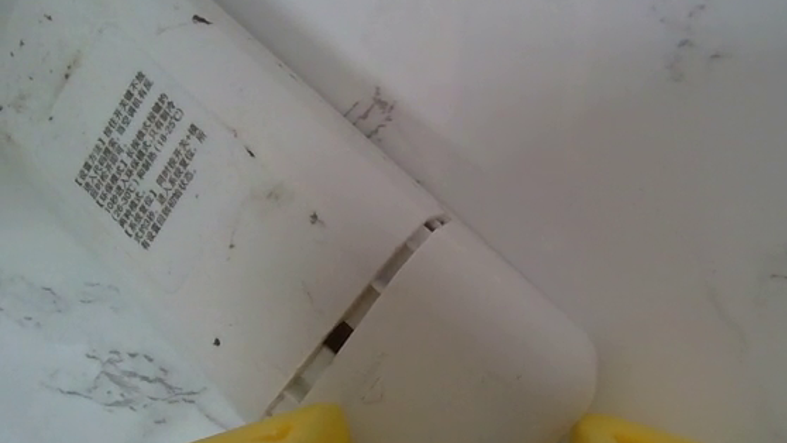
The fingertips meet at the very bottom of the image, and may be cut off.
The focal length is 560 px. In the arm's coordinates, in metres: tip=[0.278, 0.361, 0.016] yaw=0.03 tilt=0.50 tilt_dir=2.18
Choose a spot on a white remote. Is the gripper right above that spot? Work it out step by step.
White remote: at (212, 177)
Where the gripper would land: (454, 437)
Gap right in the picture ~ -0.042 m
Gap up in the picture ~ 0.043 m
Picture right, in the arm's axes = (cos(yaw), sin(yaw)) = (cos(0.03), sin(0.03)) = (1.000, 0.030)
Picture up, in the arm's axes = (-sin(yaw), cos(yaw)) = (-0.030, 1.000)
Move = gap right * picture right + gap up * picture up = -0.042 * (1.000, 0.030) + 0.043 * (-0.030, 1.000) = (-0.043, 0.042) m
Target = tip + move = (0.278, 0.361) + (-0.043, 0.042) = (0.235, 0.403) m
Length of the move = sqrt((-0.043)**2 + 0.042**2) = 0.060 m
Lined up (within 0.02 m)? 0.060 >= 0.02, so no
